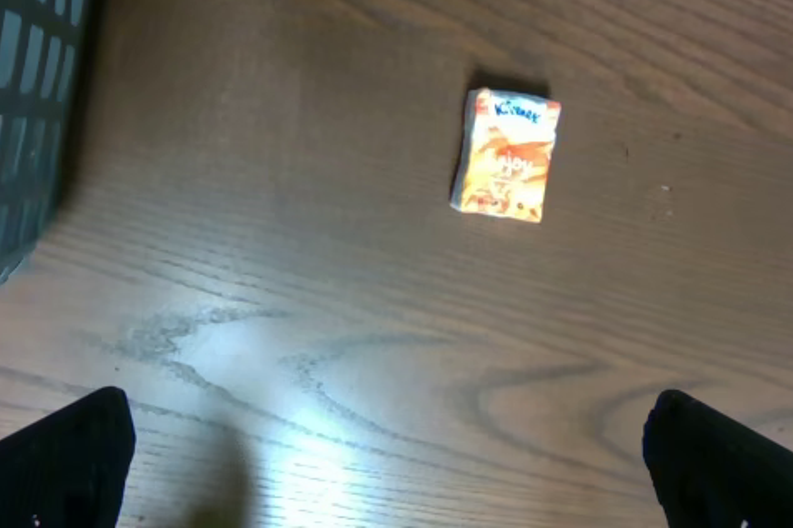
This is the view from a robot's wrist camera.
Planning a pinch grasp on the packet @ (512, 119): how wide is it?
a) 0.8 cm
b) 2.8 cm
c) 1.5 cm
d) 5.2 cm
d
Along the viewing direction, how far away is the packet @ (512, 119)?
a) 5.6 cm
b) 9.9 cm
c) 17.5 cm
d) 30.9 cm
d
